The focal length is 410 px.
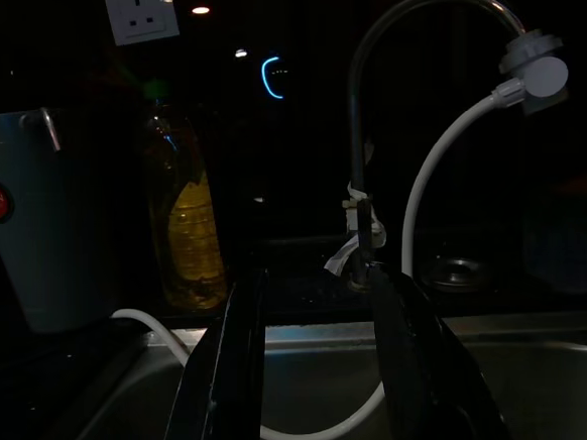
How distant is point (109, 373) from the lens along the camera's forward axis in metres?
0.41

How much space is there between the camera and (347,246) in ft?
1.43

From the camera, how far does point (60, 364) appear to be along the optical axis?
403 millimetres

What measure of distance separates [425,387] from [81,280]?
18.31 inches

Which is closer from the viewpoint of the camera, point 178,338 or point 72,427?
point 72,427

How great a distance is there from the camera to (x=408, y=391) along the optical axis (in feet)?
0.24

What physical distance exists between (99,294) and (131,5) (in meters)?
0.34

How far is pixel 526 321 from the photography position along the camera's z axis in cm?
42.6

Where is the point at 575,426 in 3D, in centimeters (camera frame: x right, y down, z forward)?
(27.3, 20.0, 40.3)

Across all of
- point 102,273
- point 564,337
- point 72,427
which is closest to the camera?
point 72,427

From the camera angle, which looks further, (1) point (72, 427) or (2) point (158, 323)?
(2) point (158, 323)

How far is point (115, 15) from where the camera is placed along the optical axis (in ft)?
1.56

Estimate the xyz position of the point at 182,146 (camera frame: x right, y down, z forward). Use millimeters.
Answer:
(-123, -82, 448)

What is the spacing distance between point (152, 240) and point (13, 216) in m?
0.16

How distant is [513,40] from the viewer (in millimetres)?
335

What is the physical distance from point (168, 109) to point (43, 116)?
139mm

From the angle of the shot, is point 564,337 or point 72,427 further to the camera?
point 564,337

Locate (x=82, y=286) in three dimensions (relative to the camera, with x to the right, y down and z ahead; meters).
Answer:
(-0.237, 0.073, 0.453)

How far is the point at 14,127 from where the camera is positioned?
0.40 metres

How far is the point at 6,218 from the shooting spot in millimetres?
418

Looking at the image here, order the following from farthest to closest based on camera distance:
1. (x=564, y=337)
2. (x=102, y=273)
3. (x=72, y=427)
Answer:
1. (x=102, y=273)
2. (x=564, y=337)
3. (x=72, y=427)
